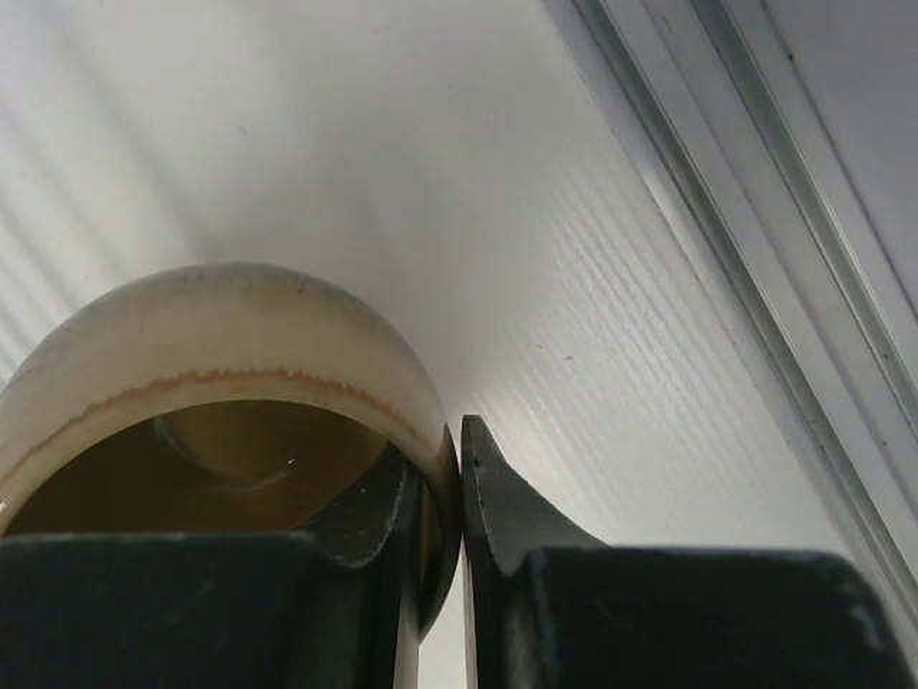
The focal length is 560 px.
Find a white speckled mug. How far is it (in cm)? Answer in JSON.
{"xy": [182, 350], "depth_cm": 9.3}
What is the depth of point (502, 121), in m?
0.158
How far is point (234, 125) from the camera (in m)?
0.166
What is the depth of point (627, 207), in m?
0.161
